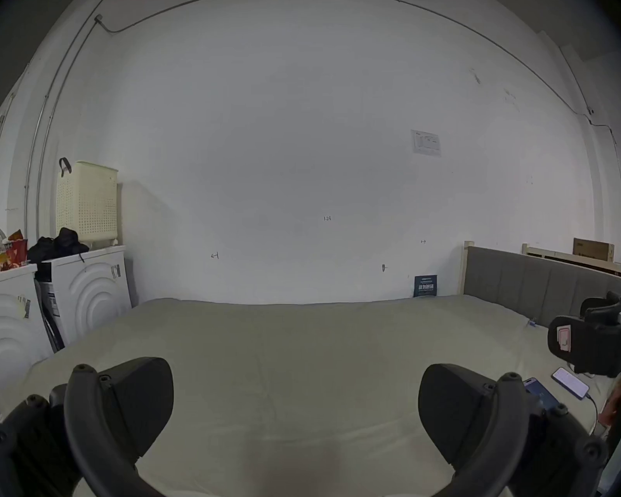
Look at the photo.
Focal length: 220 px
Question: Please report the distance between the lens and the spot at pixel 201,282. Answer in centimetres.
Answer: 118.7 centimetres

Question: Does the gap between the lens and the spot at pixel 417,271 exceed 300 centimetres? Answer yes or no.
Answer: No

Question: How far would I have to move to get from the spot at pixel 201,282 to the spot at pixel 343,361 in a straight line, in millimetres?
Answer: 951 millimetres

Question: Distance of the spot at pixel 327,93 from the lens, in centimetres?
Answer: 114.1 centimetres

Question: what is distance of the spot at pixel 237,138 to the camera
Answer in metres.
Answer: 1.131 metres

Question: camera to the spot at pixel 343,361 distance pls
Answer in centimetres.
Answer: 62.1 centimetres

